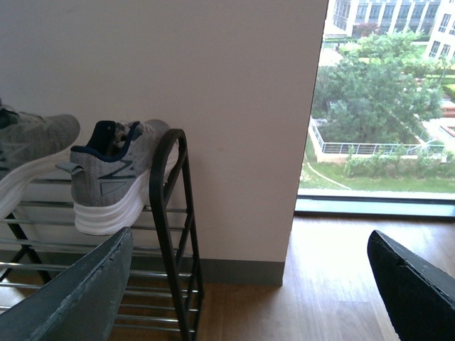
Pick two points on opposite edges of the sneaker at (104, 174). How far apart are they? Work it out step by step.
Physical size ≈ 15.6 cm
Edge pixels: (88, 234), (119, 123)
Size in pixels = √((119 - 88)² + (234 - 123)²) = 115 px
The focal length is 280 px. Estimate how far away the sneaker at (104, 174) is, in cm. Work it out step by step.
Depth = focal length · physical size / size in pixels = 280 · 15.6 / 115 = 38.0 cm
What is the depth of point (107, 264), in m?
0.080
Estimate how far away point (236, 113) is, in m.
0.550
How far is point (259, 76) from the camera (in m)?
0.511
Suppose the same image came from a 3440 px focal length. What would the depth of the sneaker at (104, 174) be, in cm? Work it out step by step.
Depth = focal length · physical size / size in pixels = 3440 · 15.6 / 115 = 466.6 cm
